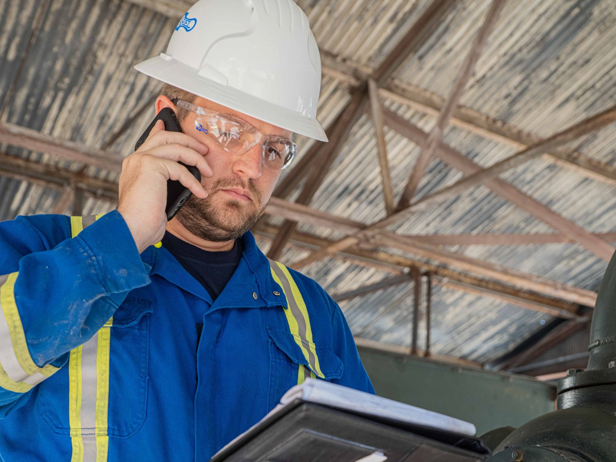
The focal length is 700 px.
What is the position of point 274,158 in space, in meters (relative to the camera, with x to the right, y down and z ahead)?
(-0.10, -0.21, 2.01)

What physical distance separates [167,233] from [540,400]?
7.20m

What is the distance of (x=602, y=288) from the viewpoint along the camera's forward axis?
8.38ft

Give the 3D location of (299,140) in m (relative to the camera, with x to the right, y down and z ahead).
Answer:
(-0.09, -0.98, 7.53)

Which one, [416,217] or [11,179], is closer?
[11,179]

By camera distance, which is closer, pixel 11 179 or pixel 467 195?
pixel 11 179

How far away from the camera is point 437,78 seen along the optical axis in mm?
7243

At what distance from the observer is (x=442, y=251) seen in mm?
8279

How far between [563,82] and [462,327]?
5.75 meters

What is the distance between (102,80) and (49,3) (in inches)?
34.0

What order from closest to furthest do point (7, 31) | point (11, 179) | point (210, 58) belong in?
point (210, 58) → point (7, 31) → point (11, 179)

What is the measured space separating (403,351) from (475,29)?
23.1 feet

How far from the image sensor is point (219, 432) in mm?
1654

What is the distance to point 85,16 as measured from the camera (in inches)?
231

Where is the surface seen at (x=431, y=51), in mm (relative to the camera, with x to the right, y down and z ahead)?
(1215, -1766, 6957)

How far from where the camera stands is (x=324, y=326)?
212 centimetres

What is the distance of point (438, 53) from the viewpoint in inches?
275

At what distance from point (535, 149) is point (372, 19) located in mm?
1891

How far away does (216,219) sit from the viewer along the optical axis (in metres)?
1.91

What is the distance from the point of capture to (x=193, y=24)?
209 centimetres

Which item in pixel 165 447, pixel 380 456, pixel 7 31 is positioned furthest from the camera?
pixel 7 31

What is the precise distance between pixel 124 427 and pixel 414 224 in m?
7.91

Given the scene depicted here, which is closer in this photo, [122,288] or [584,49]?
[122,288]
